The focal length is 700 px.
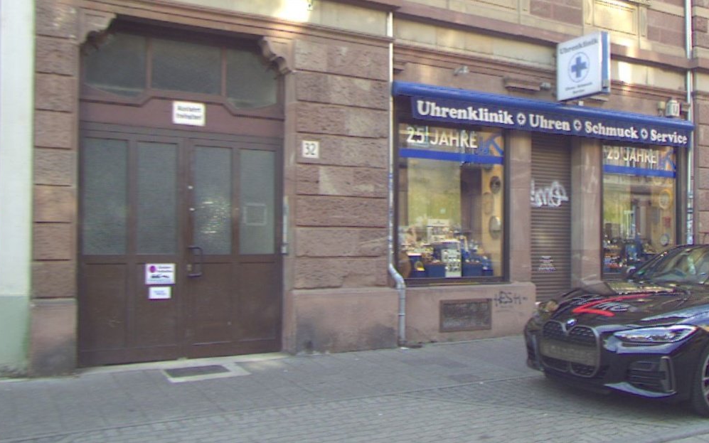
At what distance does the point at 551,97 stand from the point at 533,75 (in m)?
0.42

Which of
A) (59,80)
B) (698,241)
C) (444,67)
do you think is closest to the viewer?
(59,80)

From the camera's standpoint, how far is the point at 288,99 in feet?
26.6

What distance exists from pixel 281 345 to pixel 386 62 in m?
3.62

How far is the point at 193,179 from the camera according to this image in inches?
308

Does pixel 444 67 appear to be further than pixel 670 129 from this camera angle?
No

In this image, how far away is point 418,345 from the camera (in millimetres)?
8555

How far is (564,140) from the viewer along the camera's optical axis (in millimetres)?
10583

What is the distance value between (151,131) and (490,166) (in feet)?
15.9

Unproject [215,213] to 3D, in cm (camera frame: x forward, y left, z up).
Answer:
(799, 157, 9)

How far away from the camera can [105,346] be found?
734 centimetres

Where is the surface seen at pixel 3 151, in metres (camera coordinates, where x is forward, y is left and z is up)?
(6.71, 3.32, 0.63)

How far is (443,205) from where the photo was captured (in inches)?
399

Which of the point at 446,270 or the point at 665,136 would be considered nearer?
the point at 446,270

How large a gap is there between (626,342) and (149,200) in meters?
4.94

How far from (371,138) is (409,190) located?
152 cm

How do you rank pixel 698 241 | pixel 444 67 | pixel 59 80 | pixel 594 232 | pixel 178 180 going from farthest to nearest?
1. pixel 698 241
2. pixel 594 232
3. pixel 444 67
4. pixel 178 180
5. pixel 59 80

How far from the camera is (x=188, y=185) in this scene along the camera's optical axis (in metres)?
7.81

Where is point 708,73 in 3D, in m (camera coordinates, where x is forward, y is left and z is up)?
(11.78, -6.03, 2.42)

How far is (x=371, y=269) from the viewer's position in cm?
856

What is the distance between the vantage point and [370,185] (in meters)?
8.55

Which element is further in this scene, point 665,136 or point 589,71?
point 665,136

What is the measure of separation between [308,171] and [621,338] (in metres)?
3.98
